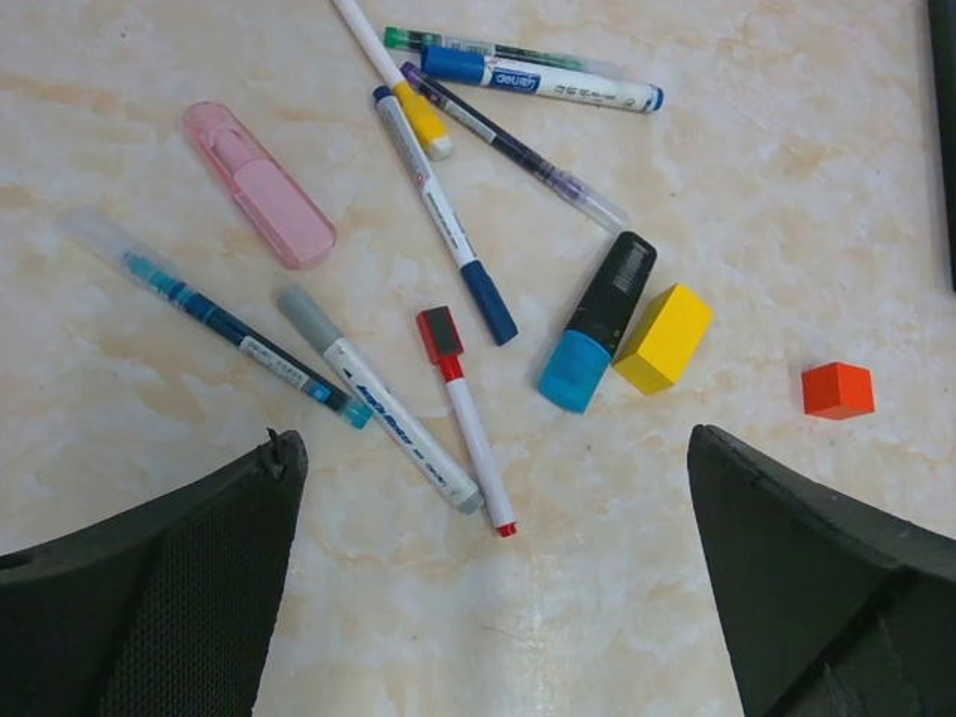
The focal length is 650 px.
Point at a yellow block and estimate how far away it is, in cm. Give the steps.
Location: (663, 338)
Opposite edges: (638, 388), (691, 291)
Apparent span = √((691 - 638)² + (388 - 291)²) = 111 px
Actual span ≈ 5.6 cm
Distance = focal length × actual span / apparent span = 650 × 5.6 / 111 = 32.8 cm
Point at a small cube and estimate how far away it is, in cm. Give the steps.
Location: (837, 390)
Opposite edges: (837, 362), (837, 418)
Apparent span = 418 - 362 = 56 px
Actual span ≈ 3.1 cm
Distance = focal length × actual span / apparent span = 650 × 3.1 / 56 = 36.0 cm
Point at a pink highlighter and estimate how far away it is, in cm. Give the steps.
Location: (260, 184)
Opposite edges: (197, 103), (320, 261)
Apparent span = √((320 - 197)² + (261 - 103)²) = 200 px
Actual span ≈ 9.1 cm
Distance = focal length × actual span / apparent span = 650 × 9.1 / 200 = 29.6 cm
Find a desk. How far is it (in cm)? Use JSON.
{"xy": [36, 374], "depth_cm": 23.7}
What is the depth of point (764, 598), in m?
0.106
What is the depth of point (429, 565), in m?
0.267
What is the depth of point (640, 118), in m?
0.385
